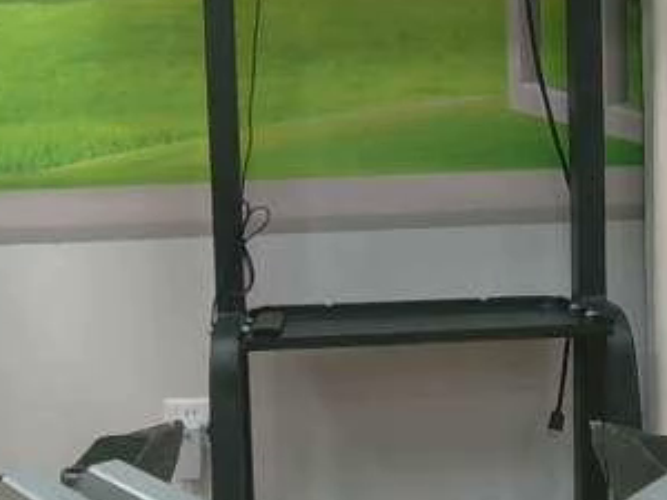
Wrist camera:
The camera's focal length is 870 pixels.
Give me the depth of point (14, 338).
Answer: 1.38 meters
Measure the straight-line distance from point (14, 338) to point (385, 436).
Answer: 0.61 meters
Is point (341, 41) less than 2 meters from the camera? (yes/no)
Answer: yes
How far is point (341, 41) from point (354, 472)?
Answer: 0.68 meters
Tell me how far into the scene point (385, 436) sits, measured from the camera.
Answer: 1.39 meters
